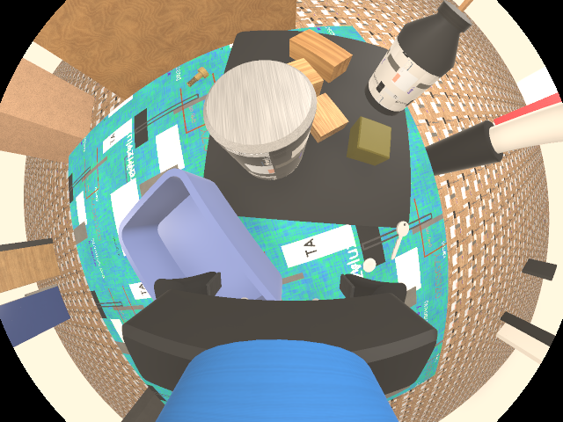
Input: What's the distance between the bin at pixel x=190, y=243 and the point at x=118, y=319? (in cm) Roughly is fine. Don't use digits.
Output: twenty-seven centimetres
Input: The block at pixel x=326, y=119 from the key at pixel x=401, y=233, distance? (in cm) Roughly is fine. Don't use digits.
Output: seventeen centimetres
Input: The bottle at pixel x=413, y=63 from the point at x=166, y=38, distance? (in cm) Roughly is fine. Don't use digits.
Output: sixty-four centimetres
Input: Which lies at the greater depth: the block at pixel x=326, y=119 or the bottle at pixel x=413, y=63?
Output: the block
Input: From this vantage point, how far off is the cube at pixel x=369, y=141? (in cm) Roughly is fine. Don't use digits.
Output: seventeen centimetres
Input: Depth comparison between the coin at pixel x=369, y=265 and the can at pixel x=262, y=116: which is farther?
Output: the coin
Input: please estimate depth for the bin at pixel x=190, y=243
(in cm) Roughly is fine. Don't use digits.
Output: twenty-one centimetres
